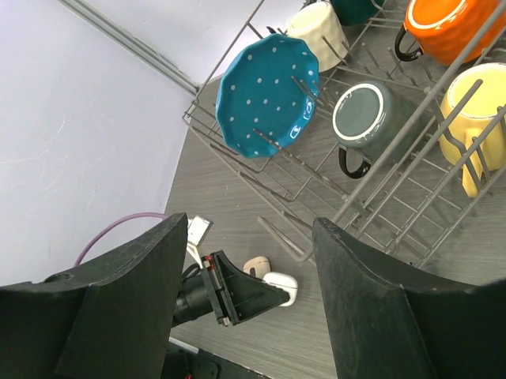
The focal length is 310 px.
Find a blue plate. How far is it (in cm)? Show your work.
Position in the image: (261, 99)
Opposite edges: (251, 157), (283, 35)
Span in pixels = sqrt((283 - 251)^2 + (157 - 35)^2) = 126 px
Actual span: about 19.0 cm
Distance from the camera = focal length * actual span / span in pixels = 310 * 19.0 / 126 = 46.7 cm
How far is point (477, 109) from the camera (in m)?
0.266
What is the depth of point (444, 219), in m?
0.383
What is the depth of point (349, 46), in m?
0.564
